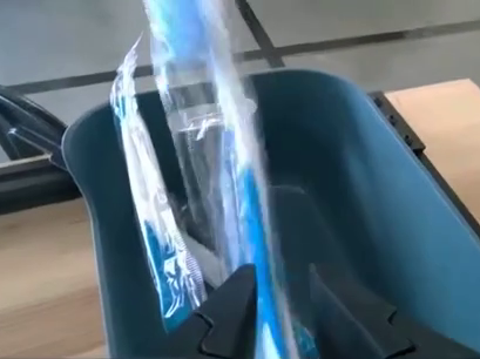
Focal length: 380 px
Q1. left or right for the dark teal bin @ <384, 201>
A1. right

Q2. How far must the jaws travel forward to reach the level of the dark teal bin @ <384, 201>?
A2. It's 81 millimetres.

